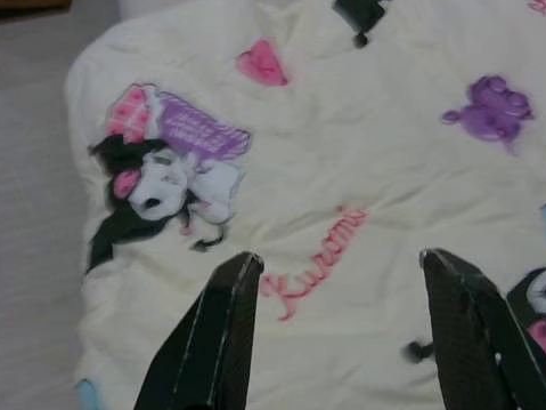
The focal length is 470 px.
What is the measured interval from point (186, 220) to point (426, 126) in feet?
0.929

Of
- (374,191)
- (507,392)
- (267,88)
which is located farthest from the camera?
(267,88)

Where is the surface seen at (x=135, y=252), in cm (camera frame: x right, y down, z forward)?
(-13.5, 4.8, 47.3)

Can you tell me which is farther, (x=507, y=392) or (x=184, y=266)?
(x=184, y=266)

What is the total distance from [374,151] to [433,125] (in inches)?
3.11

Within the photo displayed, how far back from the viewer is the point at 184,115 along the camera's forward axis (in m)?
0.546

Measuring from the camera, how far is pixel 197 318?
8.2cm

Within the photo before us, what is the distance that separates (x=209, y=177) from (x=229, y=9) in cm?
26.0

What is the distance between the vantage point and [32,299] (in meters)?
0.945

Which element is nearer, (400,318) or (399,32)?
(400,318)

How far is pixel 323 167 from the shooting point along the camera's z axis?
0.498 meters

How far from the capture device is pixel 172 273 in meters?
0.452

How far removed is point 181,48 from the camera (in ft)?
1.983

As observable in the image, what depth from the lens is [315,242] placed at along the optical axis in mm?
447

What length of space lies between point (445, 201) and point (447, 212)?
0.57 inches

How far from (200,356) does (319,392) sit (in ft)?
1.050

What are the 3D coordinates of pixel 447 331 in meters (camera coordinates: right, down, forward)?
(0.036, 0.026, 0.093)

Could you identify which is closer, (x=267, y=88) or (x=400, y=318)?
(x=400, y=318)

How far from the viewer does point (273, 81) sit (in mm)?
568

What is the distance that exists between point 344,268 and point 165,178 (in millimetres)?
212

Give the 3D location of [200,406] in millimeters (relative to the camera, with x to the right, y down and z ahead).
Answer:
(-10, 29, 67)

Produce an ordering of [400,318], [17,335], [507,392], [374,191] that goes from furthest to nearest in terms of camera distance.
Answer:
[17,335] > [374,191] > [400,318] > [507,392]

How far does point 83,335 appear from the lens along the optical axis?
0.485 meters
